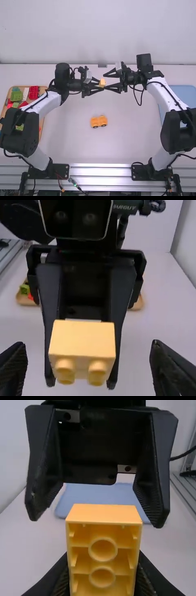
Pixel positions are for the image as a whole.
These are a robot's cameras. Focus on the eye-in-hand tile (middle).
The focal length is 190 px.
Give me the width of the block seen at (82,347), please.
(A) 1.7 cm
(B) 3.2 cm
(B) 3.2 cm
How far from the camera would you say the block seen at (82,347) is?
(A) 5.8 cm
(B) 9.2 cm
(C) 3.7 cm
(B) 9.2 cm
